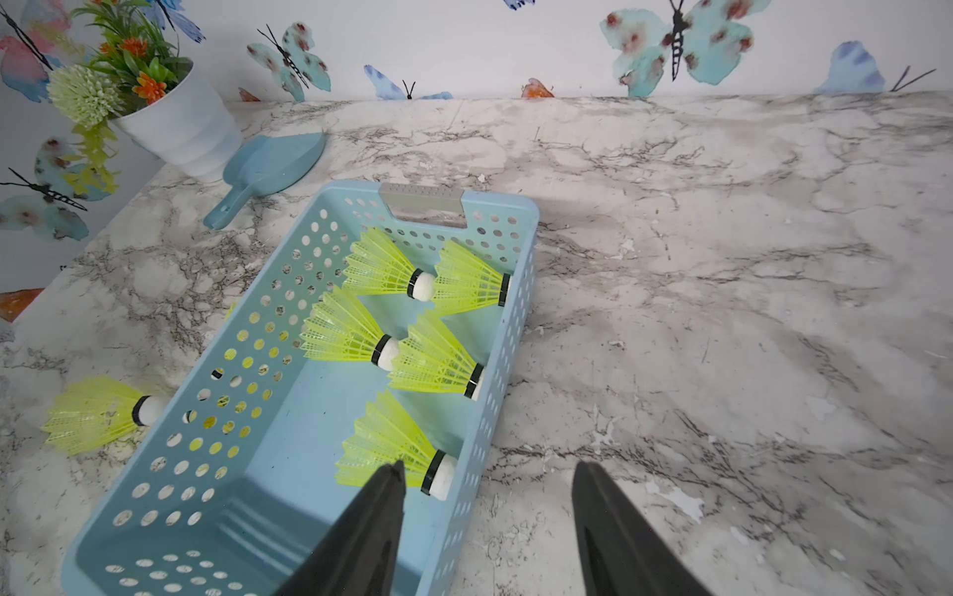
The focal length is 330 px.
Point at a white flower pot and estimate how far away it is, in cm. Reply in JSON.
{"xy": [186, 129], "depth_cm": 44.4}
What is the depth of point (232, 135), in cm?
49.7
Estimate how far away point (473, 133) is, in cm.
43.5
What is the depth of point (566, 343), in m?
0.273
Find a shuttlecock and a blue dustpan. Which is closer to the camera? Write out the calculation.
Shuttlecock: at (101, 408), depth ≈ 29.5 cm
Blue dustpan: at (266, 175), depth ≈ 48.2 cm
Compare the depths: 29.5 < 48.2
Closer: shuttlecock
